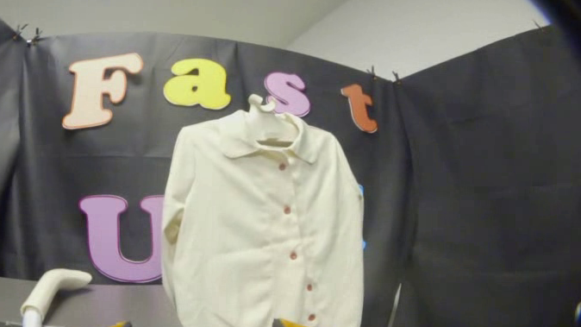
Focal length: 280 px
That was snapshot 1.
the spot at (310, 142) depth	63.6 cm
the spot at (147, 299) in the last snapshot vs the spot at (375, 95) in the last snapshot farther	The spot at (375, 95) in the last snapshot
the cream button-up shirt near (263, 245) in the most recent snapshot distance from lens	49.0 cm
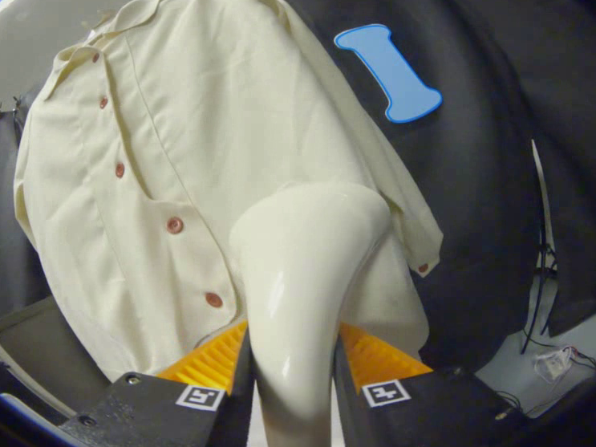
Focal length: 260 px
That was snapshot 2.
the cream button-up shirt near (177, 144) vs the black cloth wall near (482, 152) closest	The cream button-up shirt
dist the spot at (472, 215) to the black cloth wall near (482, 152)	16.3 cm
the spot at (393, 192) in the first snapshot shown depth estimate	117.4 cm
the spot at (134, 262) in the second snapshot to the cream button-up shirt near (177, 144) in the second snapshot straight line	11.7 cm
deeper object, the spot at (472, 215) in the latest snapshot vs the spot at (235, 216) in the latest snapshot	The spot at (472, 215) in the latest snapshot
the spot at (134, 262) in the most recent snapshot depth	18.3 cm
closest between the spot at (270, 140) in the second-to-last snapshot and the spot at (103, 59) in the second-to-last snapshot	The spot at (270, 140) in the second-to-last snapshot
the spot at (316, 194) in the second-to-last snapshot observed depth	60.3 cm
